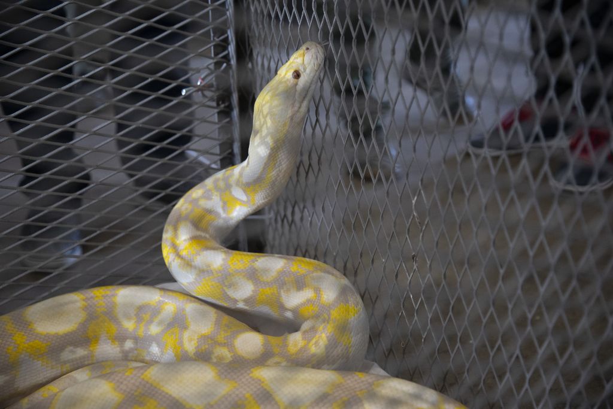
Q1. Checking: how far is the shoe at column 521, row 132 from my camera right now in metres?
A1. 1.8 metres

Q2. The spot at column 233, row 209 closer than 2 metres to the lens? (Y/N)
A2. N

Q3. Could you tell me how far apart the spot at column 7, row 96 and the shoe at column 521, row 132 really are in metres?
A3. 1.6 metres

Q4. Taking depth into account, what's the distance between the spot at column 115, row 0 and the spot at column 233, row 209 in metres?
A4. 0.8 metres

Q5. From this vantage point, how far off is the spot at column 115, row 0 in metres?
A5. 2.5 metres

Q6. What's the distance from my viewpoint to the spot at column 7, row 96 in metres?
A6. 2.4 metres

